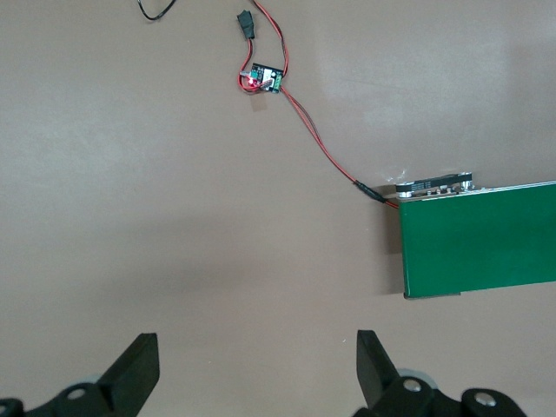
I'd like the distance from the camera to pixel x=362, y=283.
~580 millimeters.
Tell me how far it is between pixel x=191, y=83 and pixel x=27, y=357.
~588 millimeters.
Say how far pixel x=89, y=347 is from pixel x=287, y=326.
~372 millimeters.
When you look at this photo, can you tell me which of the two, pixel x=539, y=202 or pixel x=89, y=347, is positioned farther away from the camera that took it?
Pixel x=89, y=347.
